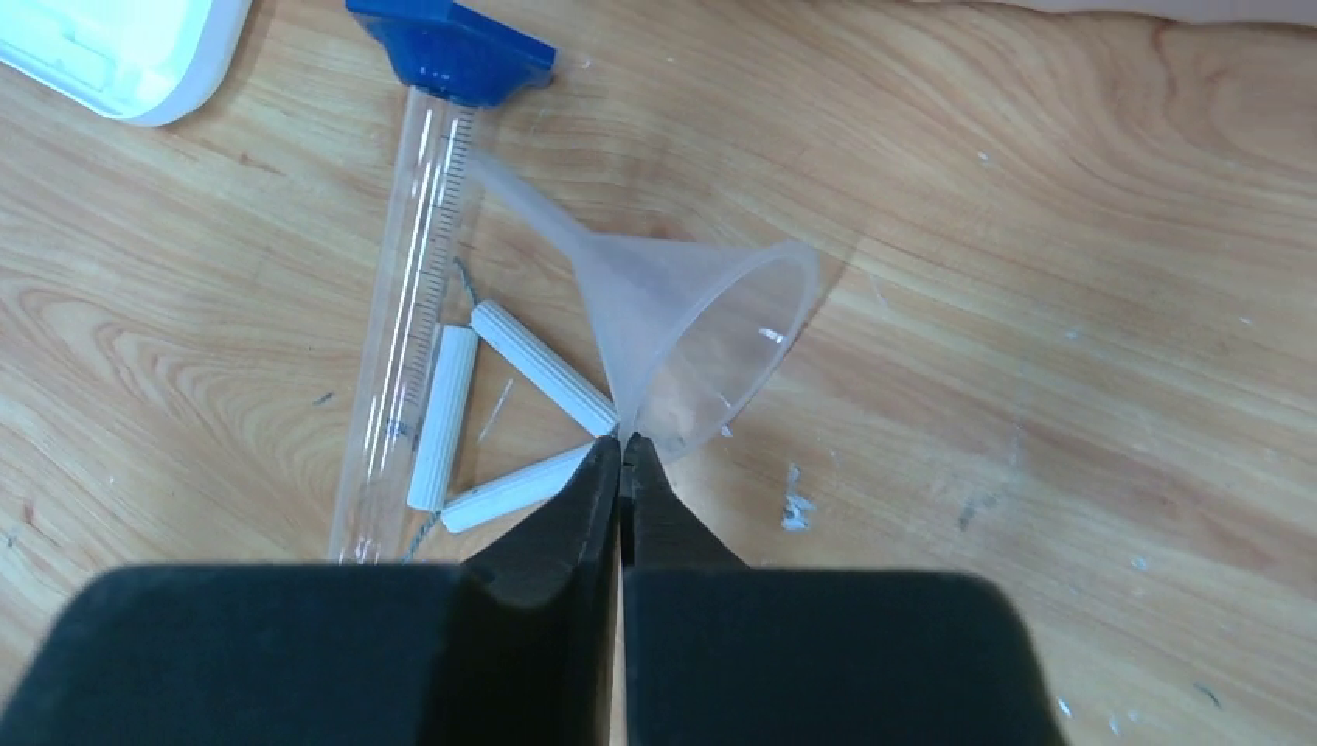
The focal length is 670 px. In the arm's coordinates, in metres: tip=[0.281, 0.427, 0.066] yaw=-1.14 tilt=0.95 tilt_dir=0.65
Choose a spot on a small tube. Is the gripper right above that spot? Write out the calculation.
Small tube: at (451, 387)
Spot straight below the gripper: (674, 445)
Error right in the image ~ -0.065 m
Error up in the image ~ 0.017 m
Image right, in the arm's axes = (cos(yaw), sin(yaw)) = (cos(-1.14), sin(-1.14)) = (0.418, -0.909)
Image up, in the arm's axes = (-sin(yaw), cos(yaw)) = (0.909, 0.418)
Move = error right * image right + error up * image up = -0.065 * (0.418, -0.909) + 0.017 * (0.909, 0.418) = (-0.012, 0.066) m
New position = tip + move = (0.281, 0.427) + (-0.012, 0.066) = (0.269, 0.493) m
Length of the move = sqrt((-0.012)**2 + 0.066**2) = 0.067 m
Lined up (within 0.02 m)? 0.067 >= 0.02, so no
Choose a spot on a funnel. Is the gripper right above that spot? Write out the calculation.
Funnel: at (701, 366)
Spot straight below the gripper: (674, 445)
Error right in the image ~ 0.009 m
Error up in the image ~ 0.022 m
Image right, in the arm's axes = (cos(yaw), sin(yaw)) = (cos(-1.14), sin(-1.14)) = (0.418, -0.909)
Image up, in the arm's axes = (-sin(yaw), cos(yaw)) = (0.909, 0.418)
Move = error right * image right + error up * image up = 0.009 * (0.418, -0.909) + 0.022 * (0.909, 0.418) = (0.024, 0.001) m
New position = tip + move = (0.281, 0.427) + (0.024, 0.001) = (0.305, 0.428) m
Length of the move = sqrt(0.024**2 + 0.001**2) = 0.024 m
Lined up (within 0.02 m)? 0.024 >= 0.02, so no
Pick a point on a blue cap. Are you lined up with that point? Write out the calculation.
Blue cap: at (458, 55)
Spot straight below the gripper: (674, 445)
Error right in the image ~ -0.043 m
Error up in the image ~ 0.098 m
Image right, in the arm's axes = (cos(yaw), sin(yaw)) = (cos(-1.14), sin(-1.14)) = (0.418, -0.909)
Image up, in the arm's axes = (-sin(yaw), cos(yaw)) = (0.909, 0.418)
Move = error right * image right + error up * image up = -0.043 * (0.418, -0.909) + 0.098 * (0.909, 0.418) = (0.071, 0.080) m
New position = tip + move = (0.281, 0.427) + (0.071, 0.080) = (0.352, 0.507) m
Length of the move = sqrt(0.071**2 + 0.080**2) = 0.107 m
Lined up (within 0.02 m)? 0.107 >= 0.02, so no
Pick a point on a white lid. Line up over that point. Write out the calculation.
White lid: at (129, 55)
Spot straight below the gripper: (674, 445)
Error right in the image ~ -0.197 m
Error up in the image ~ 0.136 m
Image right, in the arm's axes = (cos(yaw), sin(yaw)) = (cos(-1.14), sin(-1.14)) = (0.418, -0.909)
Image up, in the arm's axes = (-sin(yaw), cos(yaw)) = (0.909, 0.418)
Move = error right * image right + error up * image up = -0.197 * (0.418, -0.909) + 0.136 * (0.909, 0.418) = (0.041, 0.236) m
New position = tip + move = (0.281, 0.427) + (0.041, 0.236) = (0.322, 0.663) m
Length of the move = sqrt(0.041**2 + 0.236**2) = 0.240 m
Lined up to begin with (within 0.02 m)? 0.240 >= 0.02, so no
